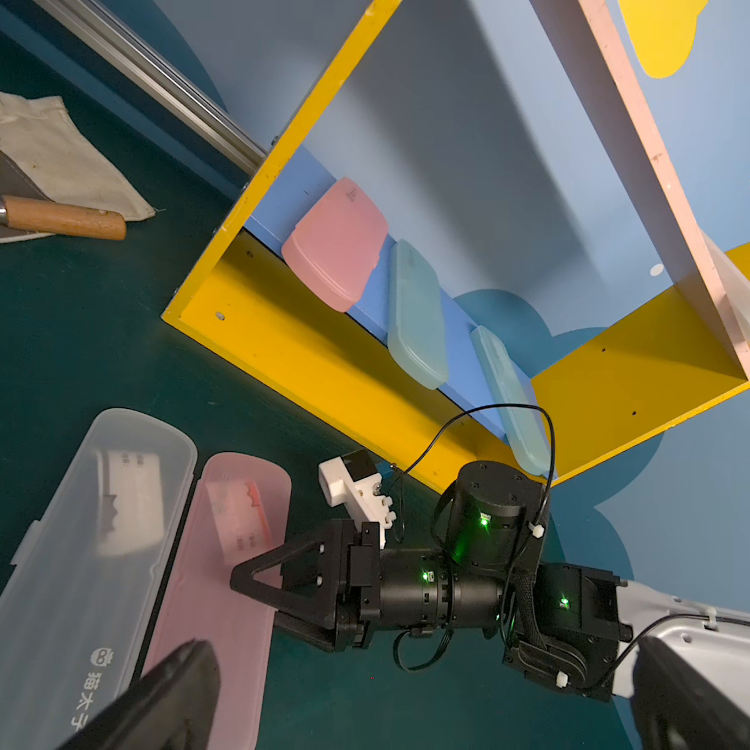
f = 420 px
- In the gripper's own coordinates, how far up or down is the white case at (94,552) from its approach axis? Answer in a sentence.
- Move the gripper 4.4 in down.
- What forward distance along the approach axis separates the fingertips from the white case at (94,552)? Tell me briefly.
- Something like 5.5 in.
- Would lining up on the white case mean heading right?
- No.
